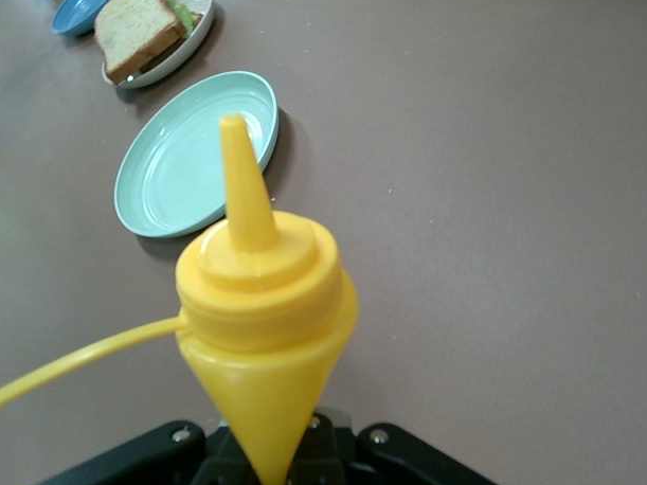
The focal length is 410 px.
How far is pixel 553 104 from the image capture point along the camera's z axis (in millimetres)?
284

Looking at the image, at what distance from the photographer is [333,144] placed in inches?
14.08

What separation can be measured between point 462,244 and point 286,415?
0.20 m

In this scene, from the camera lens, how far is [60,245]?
1.558ft

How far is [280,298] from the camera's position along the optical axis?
0.296 ft

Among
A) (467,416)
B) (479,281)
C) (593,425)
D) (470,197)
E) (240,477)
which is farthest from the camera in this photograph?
(470,197)

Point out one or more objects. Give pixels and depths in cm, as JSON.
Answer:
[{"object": "yellow squeeze bottle", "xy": [262, 337], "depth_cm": 9.2}]

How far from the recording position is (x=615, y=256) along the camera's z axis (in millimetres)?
224

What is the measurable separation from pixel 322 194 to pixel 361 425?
0.18 metres

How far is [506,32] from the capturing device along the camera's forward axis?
1.088 ft

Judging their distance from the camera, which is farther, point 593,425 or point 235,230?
point 593,425

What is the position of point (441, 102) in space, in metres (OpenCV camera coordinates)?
(0.094, -0.113, 0.328)

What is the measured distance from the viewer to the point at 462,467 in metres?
0.10

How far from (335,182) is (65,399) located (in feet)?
0.99

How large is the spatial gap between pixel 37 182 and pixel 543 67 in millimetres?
632

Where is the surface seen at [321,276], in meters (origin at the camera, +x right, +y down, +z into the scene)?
(-0.001, 0.008, 0.094)

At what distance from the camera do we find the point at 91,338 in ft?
1.24

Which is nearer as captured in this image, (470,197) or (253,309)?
(253,309)
